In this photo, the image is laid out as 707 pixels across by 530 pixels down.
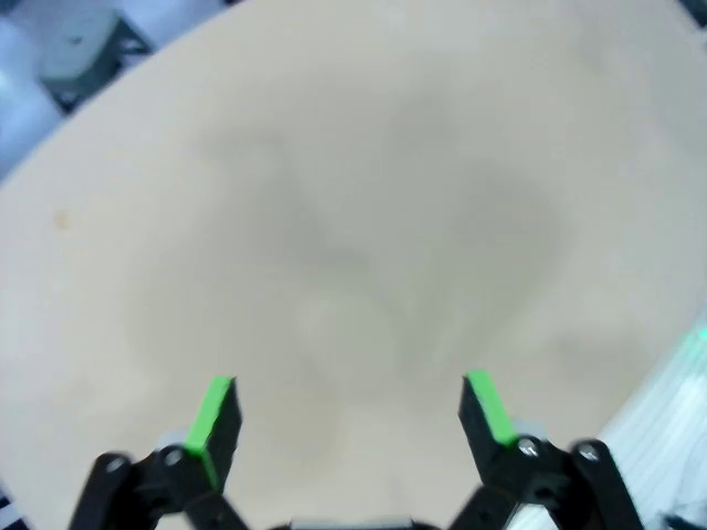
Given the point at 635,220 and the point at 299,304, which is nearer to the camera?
the point at 299,304

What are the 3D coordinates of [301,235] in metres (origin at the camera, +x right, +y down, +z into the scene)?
(-0.043, -0.030, 0.332)

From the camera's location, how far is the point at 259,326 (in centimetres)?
32.1

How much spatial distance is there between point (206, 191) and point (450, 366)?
259 mm

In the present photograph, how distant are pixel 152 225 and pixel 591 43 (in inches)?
21.25

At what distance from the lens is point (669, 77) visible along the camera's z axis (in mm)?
395

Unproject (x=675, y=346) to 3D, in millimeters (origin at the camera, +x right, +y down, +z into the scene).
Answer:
(378, 88, 357)

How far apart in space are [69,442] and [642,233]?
24.73 inches

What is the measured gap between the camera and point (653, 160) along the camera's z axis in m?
0.37

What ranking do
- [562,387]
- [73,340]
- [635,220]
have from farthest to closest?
1. [635,220]
2. [562,387]
3. [73,340]

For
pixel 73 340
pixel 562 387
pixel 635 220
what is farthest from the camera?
pixel 635 220

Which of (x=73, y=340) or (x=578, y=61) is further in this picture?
(x=578, y=61)

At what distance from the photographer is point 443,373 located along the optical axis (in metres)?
0.33

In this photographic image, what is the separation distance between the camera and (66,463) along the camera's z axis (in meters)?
0.29

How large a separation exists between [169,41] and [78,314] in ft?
4.49

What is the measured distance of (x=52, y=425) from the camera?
0.29m

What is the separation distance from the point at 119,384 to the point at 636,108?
0.64m

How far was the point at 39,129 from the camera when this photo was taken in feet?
3.84

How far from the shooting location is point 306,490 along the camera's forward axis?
1.010ft

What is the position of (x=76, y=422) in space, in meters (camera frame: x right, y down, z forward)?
(-0.258, 0.141, 0.293)

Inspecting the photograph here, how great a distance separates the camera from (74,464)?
287mm

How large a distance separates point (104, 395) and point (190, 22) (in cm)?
148.1

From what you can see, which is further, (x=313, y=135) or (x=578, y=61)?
(x=578, y=61)
